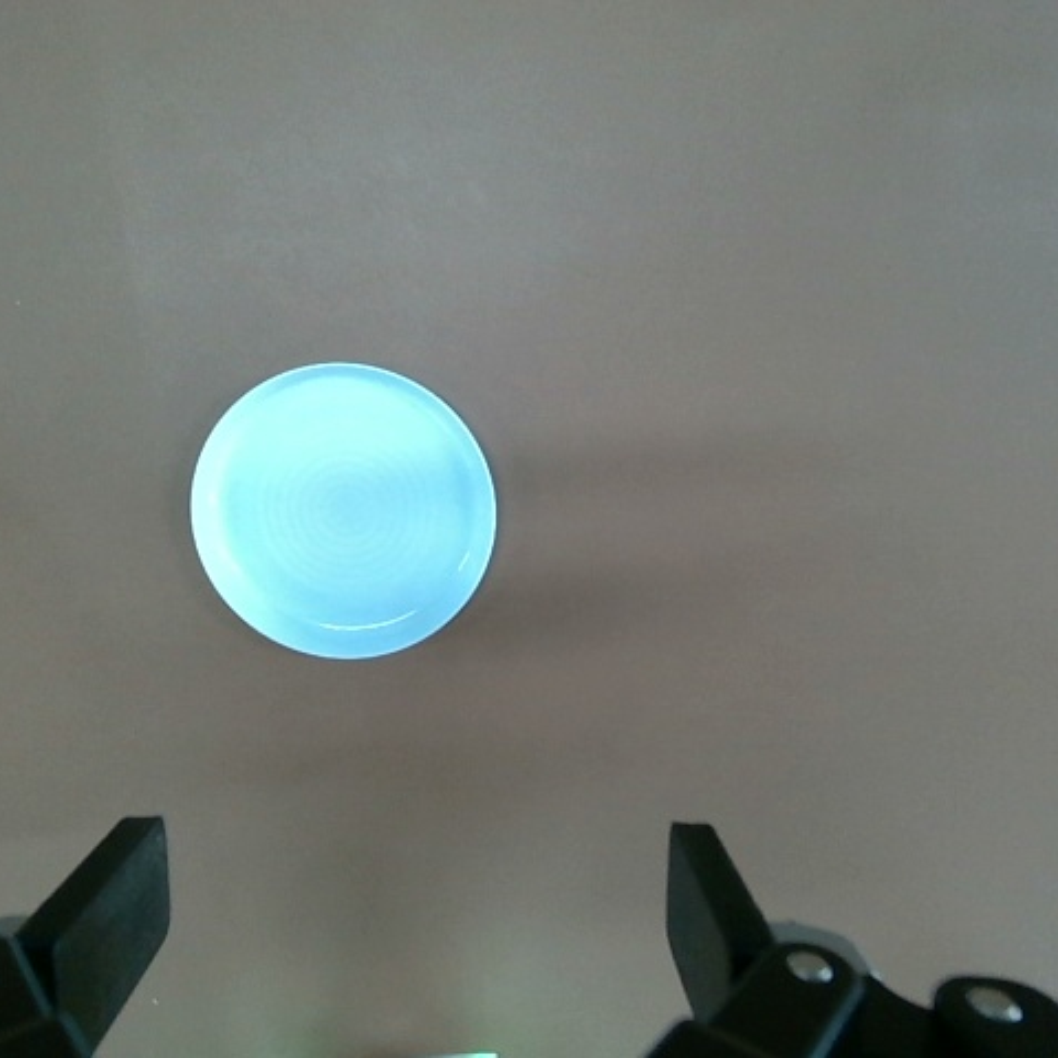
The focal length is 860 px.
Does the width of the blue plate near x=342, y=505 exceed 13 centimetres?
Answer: yes
